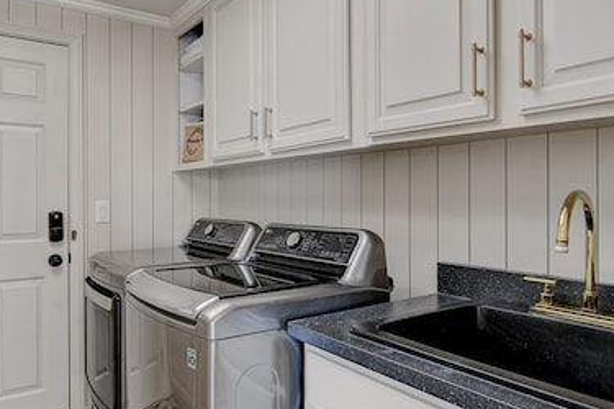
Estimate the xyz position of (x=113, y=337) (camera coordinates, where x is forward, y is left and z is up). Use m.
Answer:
(1.82, 0.77, -0.53)

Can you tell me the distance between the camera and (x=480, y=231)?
4.85 ft

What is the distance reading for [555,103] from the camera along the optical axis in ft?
3.31

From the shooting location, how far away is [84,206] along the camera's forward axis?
7.92ft

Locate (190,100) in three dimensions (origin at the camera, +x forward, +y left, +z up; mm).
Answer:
(2710, 682, 605)

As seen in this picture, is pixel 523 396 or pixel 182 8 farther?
pixel 182 8

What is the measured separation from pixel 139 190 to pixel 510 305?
6.51 feet

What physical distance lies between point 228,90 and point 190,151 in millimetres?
560

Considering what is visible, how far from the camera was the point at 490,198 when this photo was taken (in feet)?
4.77

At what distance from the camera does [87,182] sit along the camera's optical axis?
2.43 m

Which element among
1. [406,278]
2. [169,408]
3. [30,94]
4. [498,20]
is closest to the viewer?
[498,20]

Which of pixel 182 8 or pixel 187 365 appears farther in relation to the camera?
pixel 182 8

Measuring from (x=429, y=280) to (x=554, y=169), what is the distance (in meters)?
0.53

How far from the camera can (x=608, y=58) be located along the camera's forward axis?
3.04 ft

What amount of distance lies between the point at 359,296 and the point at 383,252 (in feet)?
0.66

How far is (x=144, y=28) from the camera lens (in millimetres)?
2604

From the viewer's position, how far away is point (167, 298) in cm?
135

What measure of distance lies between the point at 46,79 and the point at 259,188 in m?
1.23

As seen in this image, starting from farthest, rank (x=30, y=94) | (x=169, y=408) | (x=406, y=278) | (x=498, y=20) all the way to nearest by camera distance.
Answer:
(x=30, y=94) → (x=406, y=278) → (x=169, y=408) → (x=498, y=20)

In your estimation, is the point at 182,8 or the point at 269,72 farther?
the point at 182,8

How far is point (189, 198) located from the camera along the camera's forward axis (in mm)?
2767

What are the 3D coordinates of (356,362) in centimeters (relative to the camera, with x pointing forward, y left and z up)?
(104, -10, -35)

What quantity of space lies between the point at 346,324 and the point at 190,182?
5.99 feet
